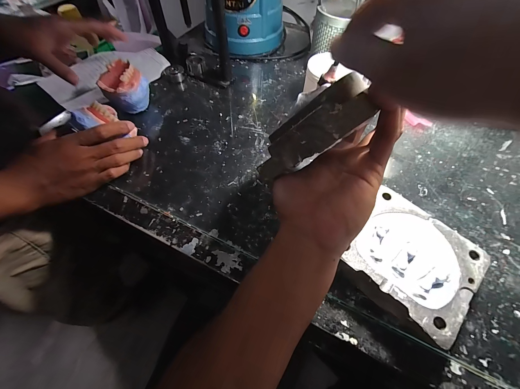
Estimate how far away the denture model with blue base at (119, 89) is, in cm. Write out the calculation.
Opposite edges: (107, 65), (146, 109)
Physical span ≈ 9.8 cm
Span in the image = √((146 - 107)² + (109 - 65)²) = 59 px
Focal length ≈ 240 px
Depth = focal length · physical span / span in the image = 240 · 9.8 / 59 = 39.9 cm
